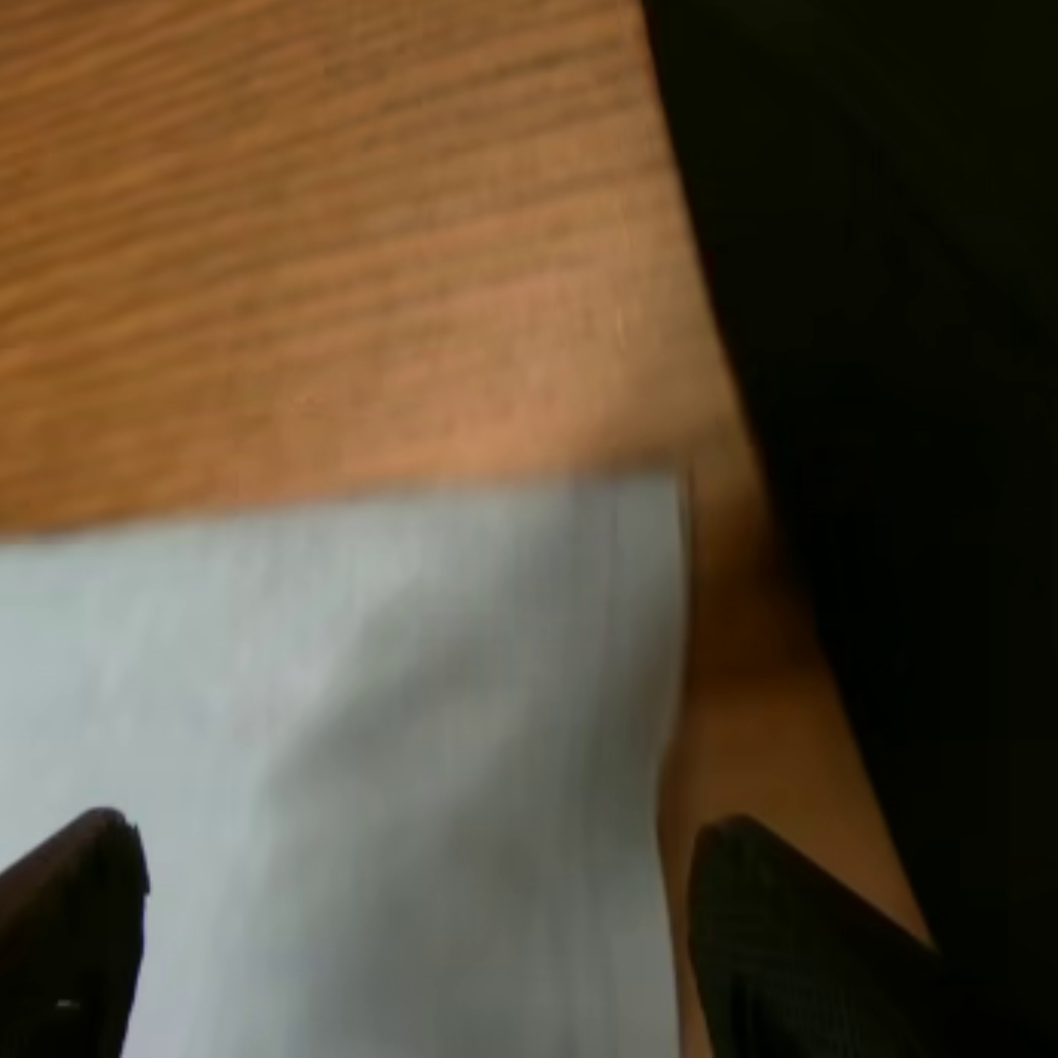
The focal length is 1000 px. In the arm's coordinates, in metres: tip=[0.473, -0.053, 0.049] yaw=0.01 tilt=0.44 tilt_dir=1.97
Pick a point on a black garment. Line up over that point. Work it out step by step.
Black garment: pixel (1044, 157)
Going straight down, the gripper lands at: (474, 737)
Offset right in the picture ≈ 0.071 m
Offset up in the picture ≈ 0.077 m
Picture right, in the arm's axes = (cos(yaw), sin(yaw)) = (cos(0.01), sin(0.01)) = (1.000, 0.010)
Picture up, in the arm's axes = (-sin(yaw), cos(yaw)) = (-0.010, 1.000)
Move = offset right · picture right + offset up · picture up = 0.071 · (1.000, 0.010) + 0.077 · (-0.010, 1.000) = (0.070, 0.078) m
Target = tip + move = (0.473, -0.053) + (0.070, 0.078) = (0.543, 0.025) m
Length of the move = √(0.070² + 0.078²) = 0.105 m
Lined up before moving (within 0.02 m)? 0.105 ≥ 0.02, so no
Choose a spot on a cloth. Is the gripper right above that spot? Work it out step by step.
Cloth: pixel (350, 686)
Going straight down, the gripper lands at: (474, 737)
Offset right in the picture ≈ -0.019 m
Offset up in the picture ≈ 0.006 m
Picture right, in the arm's axes = (cos(yaw), sin(yaw)) = (cos(0.01), sin(0.01)) = (1.000, 0.010)
Picture up, in the arm's axes = (-sin(yaw), cos(yaw)) = (-0.010, 1.000)
Move = offset right · picture right + offset up · picture up = -0.019 · (1.000, 0.010) + 0.006 · (-0.010, 1.000) = (-0.019, 0.006) m
Target = tip + move = (0.473, -0.053) + (-0.019, 0.006) = (0.454, -0.047) m
Length of the move = √((-0.019)² + 0.006²) = 0.01992 m
Lined up (within 0.02 m)? 0.01992 < 0.02, so yes
